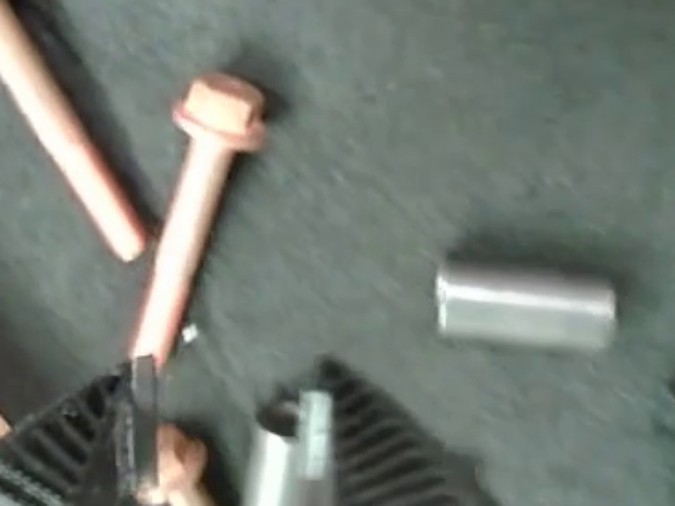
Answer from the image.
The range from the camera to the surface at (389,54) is 0.162 m.
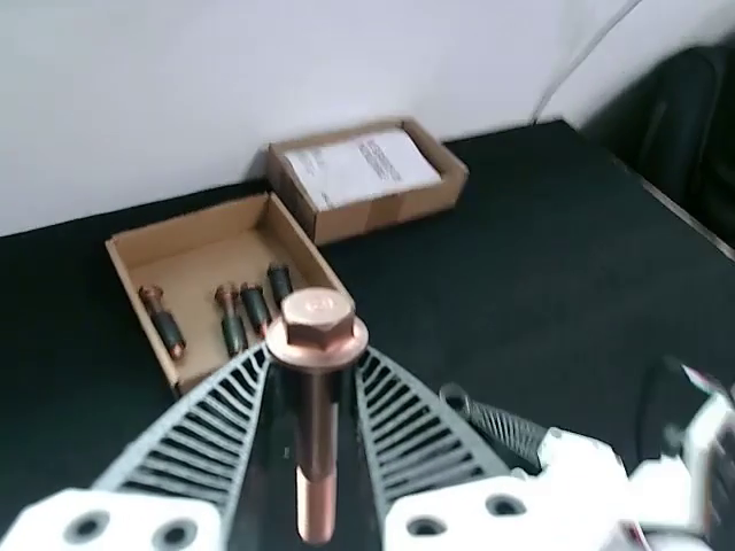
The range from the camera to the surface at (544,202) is 0.645 m.
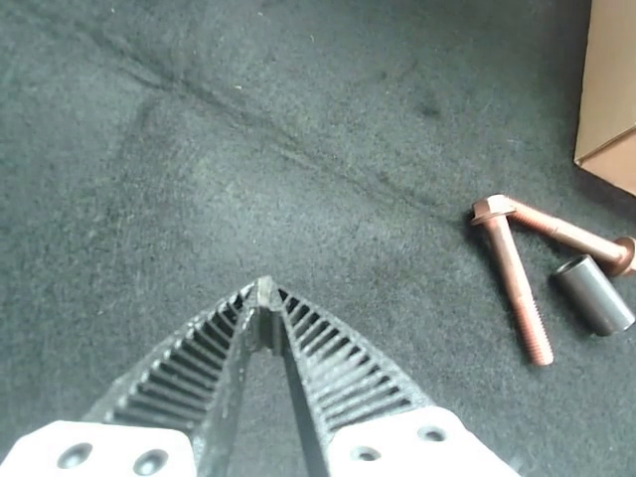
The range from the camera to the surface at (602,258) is 0.207 m.
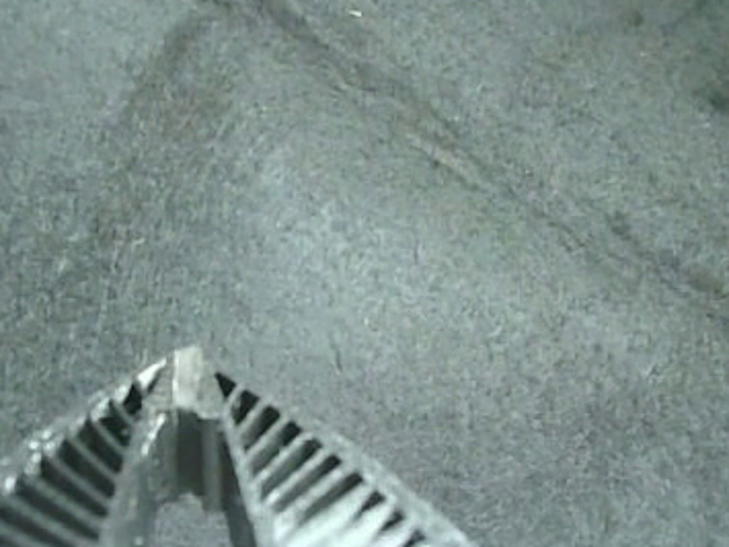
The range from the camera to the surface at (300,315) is 0.174 m.
